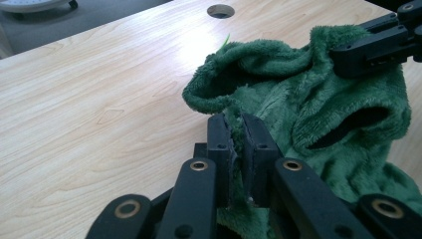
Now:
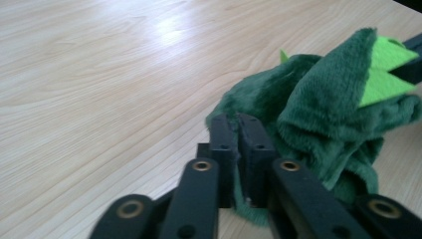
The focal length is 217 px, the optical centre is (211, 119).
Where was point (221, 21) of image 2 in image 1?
hidden
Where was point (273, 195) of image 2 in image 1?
on the gripper
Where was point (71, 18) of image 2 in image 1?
[119, 79]
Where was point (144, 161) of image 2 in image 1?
out of view
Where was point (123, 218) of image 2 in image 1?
on the gripper
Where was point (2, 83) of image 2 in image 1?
[55, 161]
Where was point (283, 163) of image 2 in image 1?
on the gripper
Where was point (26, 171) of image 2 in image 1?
out of view
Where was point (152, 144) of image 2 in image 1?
out of view
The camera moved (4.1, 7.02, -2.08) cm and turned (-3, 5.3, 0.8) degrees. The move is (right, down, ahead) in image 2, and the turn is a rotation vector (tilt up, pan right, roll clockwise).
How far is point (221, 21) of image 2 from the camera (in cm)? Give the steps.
Match in image 1: hidden, so can't triangulate
Depth ≈ 30.9 cm
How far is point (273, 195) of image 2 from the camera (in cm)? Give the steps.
Match in image 1: it moves with the camera, so can't triangulate
Depth ≈ 7.3 cm
